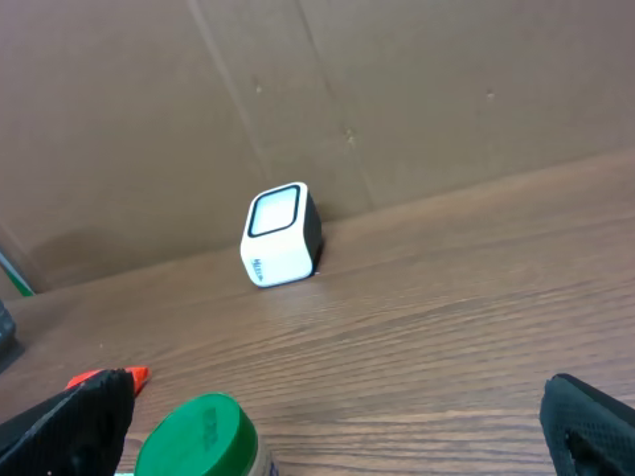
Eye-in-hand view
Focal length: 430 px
estimated depth of the spot at (x=336, y=418) - 32.8 centimeters
closest to lens, the spot at (x=267, y=32) or the spot at (x=32, y=259) - the spot at (x=267, y=32)
closest between the spot at (x=279, y=52) and the spot at (x=61, y=266) - the spot at (x=279, y=52)
